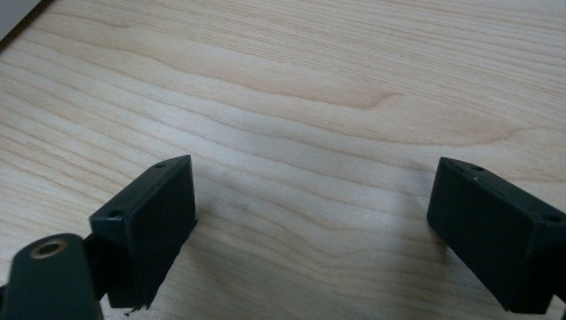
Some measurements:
<question>I'm trying to figure out how much farther back the point at (246, 91) is than the point at (293, 228). Any idea?</question>
<answer>Roughly 2.8 cm farther from the camera.</answer>
<question>I'm trying to figure out how much farther back the point at (268, 50) is than the point at (36, 199). Any idea?</question>
<answer>Roughly 3.4 cm farther from the camera.</answer>
<question>I'm trying to figure out how much farther back the point at (457, 42) is than the point at (354, 154). Any idea?</question>
<answer>Roughly 2.8 cm farther from the camera.</answer>
<question>Range to the point at (256, 230)?</question>
<answer>The camera is 9.8 cm from the point at (256, 230).</answer>
<question>From the point at (256, 230), how far is the point at (36, 199)?</question>
<answer>Approximately 8.1 cm.</answer>
<question>Judging from the image, how far is the point at (354, 154) from the point at (246, 91)?</question>
<answer>Just about 5.4 cm.</answer>
